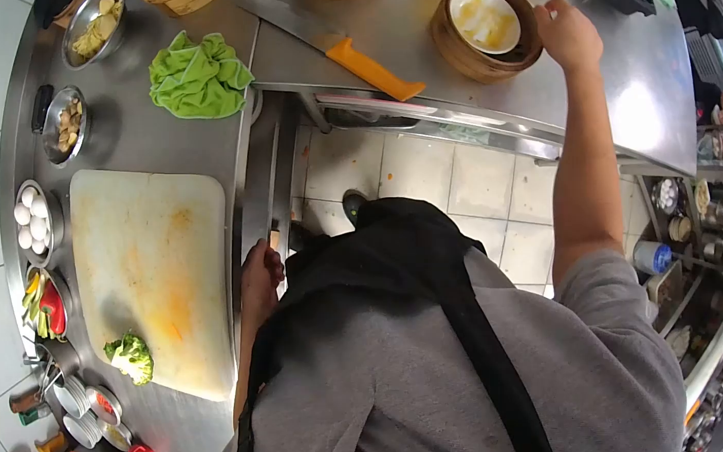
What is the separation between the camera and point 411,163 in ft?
4.267

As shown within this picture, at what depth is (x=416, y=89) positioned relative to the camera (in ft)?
1.332

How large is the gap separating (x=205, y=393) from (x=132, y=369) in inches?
5.62

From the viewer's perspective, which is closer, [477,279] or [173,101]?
[477,279]

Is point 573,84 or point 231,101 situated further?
point 231,101

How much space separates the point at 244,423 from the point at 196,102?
42.3cm

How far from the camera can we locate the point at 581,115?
28.8 centimetres

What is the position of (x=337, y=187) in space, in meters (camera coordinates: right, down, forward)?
(-0.097, -0.156, 1.290)

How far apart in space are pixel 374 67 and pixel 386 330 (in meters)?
0.341

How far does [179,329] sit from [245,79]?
16.11 inches

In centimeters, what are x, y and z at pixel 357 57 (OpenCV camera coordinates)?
(-0.5, -23.2, 39.3)

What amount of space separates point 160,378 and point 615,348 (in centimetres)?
65.8

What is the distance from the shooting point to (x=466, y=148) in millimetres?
1280

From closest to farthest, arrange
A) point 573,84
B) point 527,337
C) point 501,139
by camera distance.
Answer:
1. point 527,337
2. point 573,84
3. point 501,139

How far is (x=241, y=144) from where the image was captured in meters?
0.435

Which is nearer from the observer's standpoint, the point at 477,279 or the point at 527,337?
the point at 527,337

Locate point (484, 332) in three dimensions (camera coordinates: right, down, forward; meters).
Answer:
(0.085, 0.075, 0.200)

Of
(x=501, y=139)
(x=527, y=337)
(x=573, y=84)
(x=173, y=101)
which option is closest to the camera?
(x=527, y=337)

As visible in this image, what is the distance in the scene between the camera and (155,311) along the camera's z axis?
1.423 feet

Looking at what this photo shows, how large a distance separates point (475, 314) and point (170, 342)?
0.486m

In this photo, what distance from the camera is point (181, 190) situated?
405 mm

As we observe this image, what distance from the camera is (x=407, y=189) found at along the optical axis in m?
1.314

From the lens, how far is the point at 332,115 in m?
1.027
